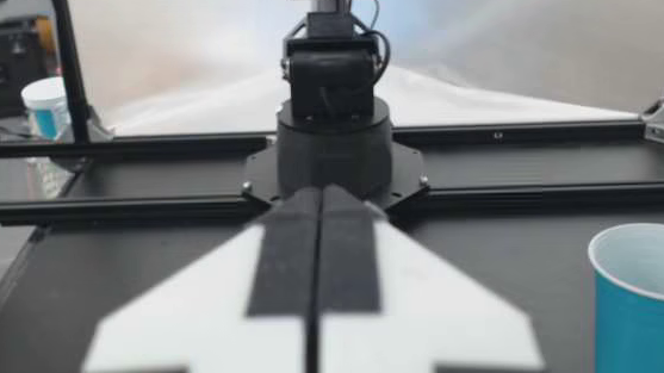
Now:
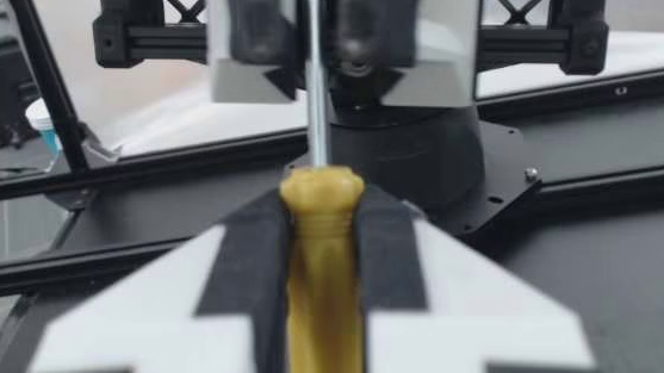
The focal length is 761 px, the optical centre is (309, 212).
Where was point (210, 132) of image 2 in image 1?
[186, 126]
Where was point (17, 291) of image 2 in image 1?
[34, 223]
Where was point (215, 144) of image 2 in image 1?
[190, 136]
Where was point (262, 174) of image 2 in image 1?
[228, 163]
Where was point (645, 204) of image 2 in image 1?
[497, 210]
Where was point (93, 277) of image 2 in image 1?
[96, 218]
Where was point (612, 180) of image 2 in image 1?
[477, 192]
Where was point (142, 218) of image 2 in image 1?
[131, 183]
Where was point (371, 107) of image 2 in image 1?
[320, 119]
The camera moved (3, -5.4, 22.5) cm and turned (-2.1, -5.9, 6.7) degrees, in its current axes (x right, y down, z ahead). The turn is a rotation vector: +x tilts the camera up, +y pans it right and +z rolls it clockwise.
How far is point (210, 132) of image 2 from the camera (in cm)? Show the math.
In image 1: (186, 126)
Lens distortion: small
Without the rotation = (186, 126) rotated by (2.1, 5.9, -6.7) degrees = (254, 109)
Shift in x = 254 − 210 = 44 px
Pixels from centre = 254 − 309 = -55 px
Depth = (focal length × move right − pixels from centre × move ahead) ÷ shift = (761 × 3 − (-55) × 22.5) ÷ 44 = (2283 − (-1237.5)) ÷ 44 = 3520.5 ÷ 44 = 80.0 cm
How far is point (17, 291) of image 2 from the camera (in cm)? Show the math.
In image 1: (34, 223)
Lens distortion: small
Without the rotation = (34, 223) rotated by (2.1, 5.9, -6.7) degrees = (121, 222)
Shift in x = 121 − 17 = 104 px
Pixels from centre = 121 − 309 = -188 px
Depth = (focal length × move right − pixels from centre × move ahead) ÷ shift = (761 × 3 − (-188) × 22.5) ÷ 104 = (2283 − (-4230)) ÷ 104 = 6513 ÷ 104 = 62.6 cm
